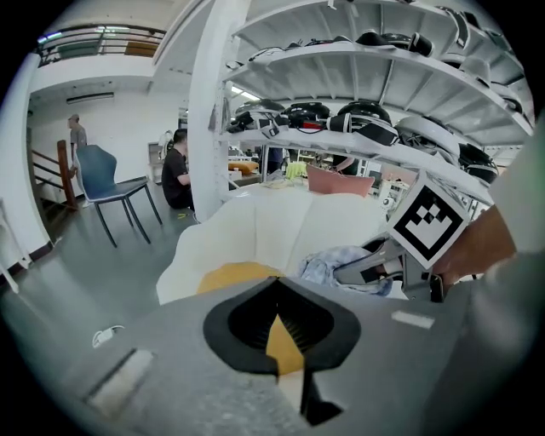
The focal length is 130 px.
Query: Roughly how far is the spot at column 360, row 279 from the spot at column 346, row 249 in the actual scene?
Result: 0.055 metres
Query: I need to know which of the spot at column 192, row 167 and the spot at column 360, row 279 is farther from the camera.
Result: the spot at column 192, row 167
Query: Is the spot at column 304, row 221 nearer the camera than the spot at column 349, row 191 is? True or false?
Result: true
Query: What distance is the spot at column 157, row 261 from the camera at?
Result: 0.631 metres
Query: Depth of the spot at column 301, row 132 from the viewer?
Result: 0.465 metres
